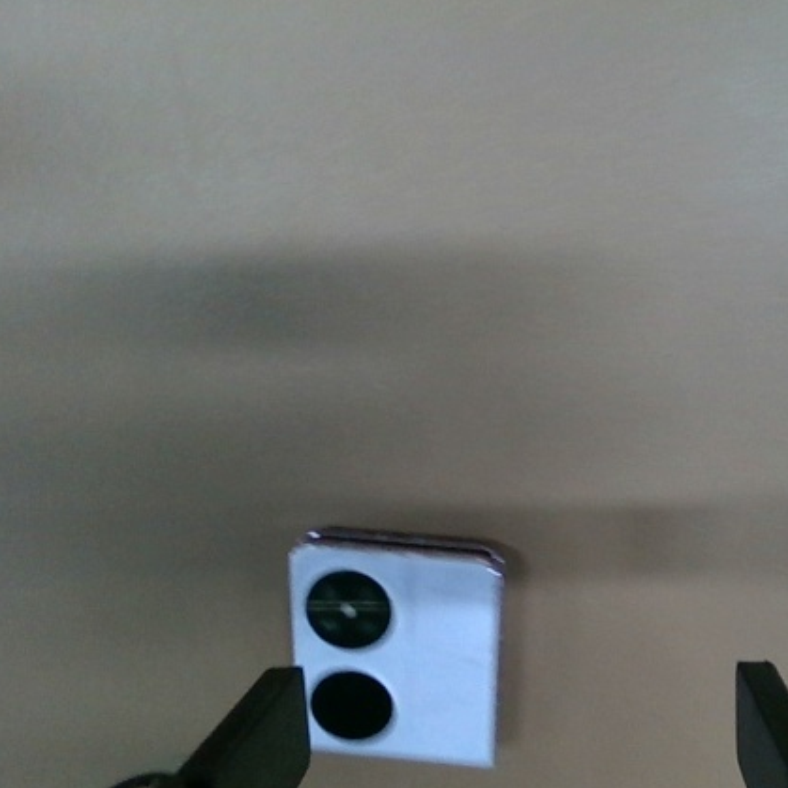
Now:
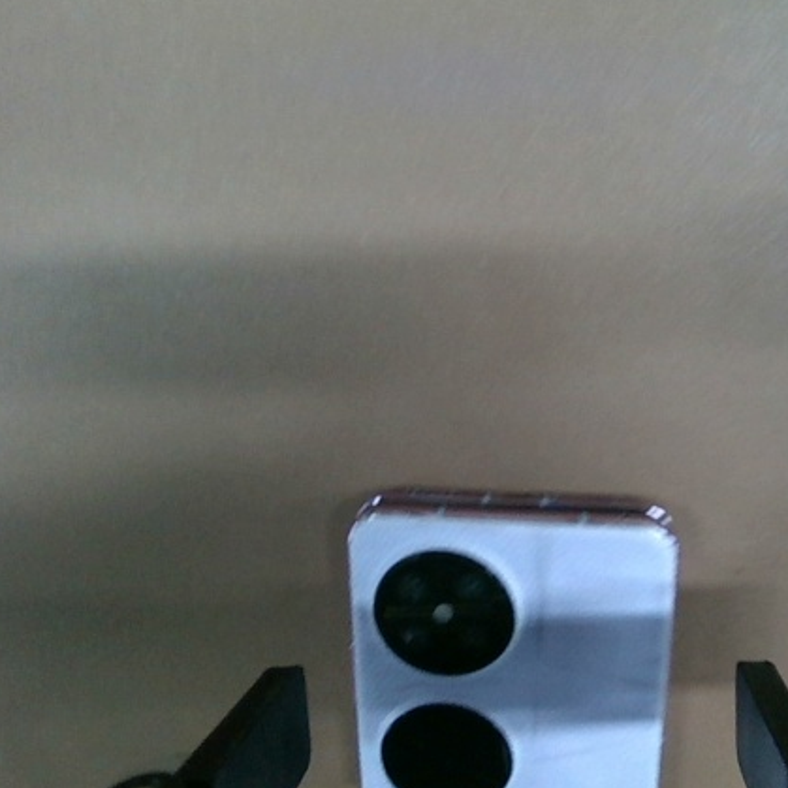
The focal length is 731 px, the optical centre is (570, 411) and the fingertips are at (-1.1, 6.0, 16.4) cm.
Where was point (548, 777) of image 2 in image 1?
[418, 722]
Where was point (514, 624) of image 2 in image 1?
[392, 620]
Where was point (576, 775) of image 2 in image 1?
[436, 721]
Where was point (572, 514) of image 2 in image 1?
[436, 551]
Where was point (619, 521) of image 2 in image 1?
[464, 558]
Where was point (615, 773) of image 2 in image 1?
[462, 721]
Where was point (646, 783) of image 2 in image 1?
[481, 729]
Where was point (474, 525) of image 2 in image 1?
[371, 555]
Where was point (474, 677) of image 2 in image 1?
[369, 654]
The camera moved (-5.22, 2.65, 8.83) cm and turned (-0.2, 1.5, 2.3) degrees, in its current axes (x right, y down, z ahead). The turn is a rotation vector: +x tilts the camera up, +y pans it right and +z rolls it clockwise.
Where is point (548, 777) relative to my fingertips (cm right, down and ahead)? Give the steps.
Same point in image 1: (418, 722)
Lens distortion: small
Corrected for the turn = (418, 722) rotated by (0.2, -1.5, -2.3) degrees = (411, 727)
Disparity in x = 411 - 548 = -137 px
Pixels from centre = 411 - 570 = -159 px
Depth = (focal length * move right - pixels from centre * move ahead) / disparity = (731 * (-5.22) - (-159) * 8.83) / (-137) = (-3815.82 - (-1403.97)) / (-137) = -2411.85 / (-137) = 17.6 cm
Right of the camera ≈ -0.6 cm
Down from the camera ≈ 8.9 cm
From the fingertips = (right, down, depth) - fingertips = (-0.6, 8.9, 17.6) - (-1.1, 6.0, 16.4) = (0.5, 2.9, 1.2) cm
Is that point where the fingertips would close? no
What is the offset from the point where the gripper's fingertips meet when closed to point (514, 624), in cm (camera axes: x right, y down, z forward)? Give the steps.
Same point in image 1: (392, 620)
Lens distortion: small
Corrected for the turn = (392, 620) rotated by (0.2, -1.5, -2.3) degrees = (380, 626)
Disparity in x = 380 - 514 = -134 px
Pixels from centre = 380 - 570 = -190 px
Depth = (focal length * move right - pixels from centre * move ahead) / disparity = (731 * (-5.22) - (-190) * 8.83) / (-134) = (-3815.82 - (-1677.7)) / (-134) = -2138.12 / (-134) = 16.0 cm
Right of the camera = (x - centre x) * depth / focal length = (514 - 570) * 16.0 / 731 = -1.2 cm
Down from the camera = (y - centre y) * depth / focal length = (624 - 411) * 16.0 / 731 = 4.7 cm
From the fingertips = (right, down, depth) - fingertips = (-1.2, 4.7, 16.0) - (-1.1, 6.0, 16.4) = (-0.1, -1.3, -0.4) cm
Is that point where the fingertips would close? maybe
